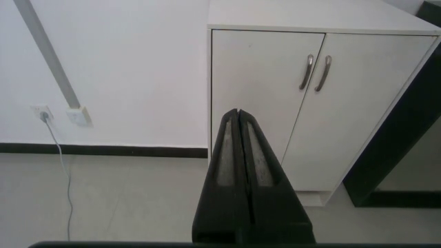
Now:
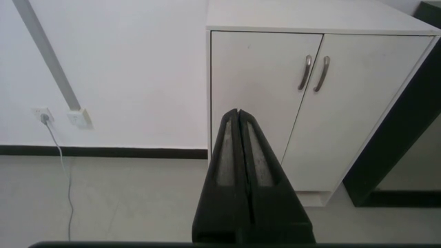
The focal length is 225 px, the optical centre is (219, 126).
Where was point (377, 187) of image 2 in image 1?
[378, 188]
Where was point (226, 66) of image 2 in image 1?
[227, 65]
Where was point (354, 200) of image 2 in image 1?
[354, 200]
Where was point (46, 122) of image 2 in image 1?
[46, 120]
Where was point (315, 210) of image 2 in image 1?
[315, 210]
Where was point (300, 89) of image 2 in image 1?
[301, 88]
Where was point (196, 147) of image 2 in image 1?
[196, 146]
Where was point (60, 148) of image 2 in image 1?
[59, 146]
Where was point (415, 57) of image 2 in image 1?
[418, 57]
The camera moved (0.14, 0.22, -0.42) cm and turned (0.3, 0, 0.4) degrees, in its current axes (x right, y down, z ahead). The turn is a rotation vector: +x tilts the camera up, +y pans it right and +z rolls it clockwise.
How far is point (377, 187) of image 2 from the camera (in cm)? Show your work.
Same point in image 1: (378, 188)
Lens distortion: small
Without the rotation = (378, 188) rotated by (-0.3, 0, -0.4) degrees = (379, 188)
Disparity in x = 379 − 377 = 2 px, too small to triangulate
Depth by eye ≈ 106.4 cm
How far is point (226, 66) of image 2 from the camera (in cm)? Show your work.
Same point in image 1: (227, 65)
Lens distortion: small
Without the rotation = (227, 65) rotated by (-0.3, 0, -0.4) degrees = (227, 66)
Disparity in x = 227 − 226 = 1 px, too small to triangulate
Depth by eye ≈ 57.4 cm
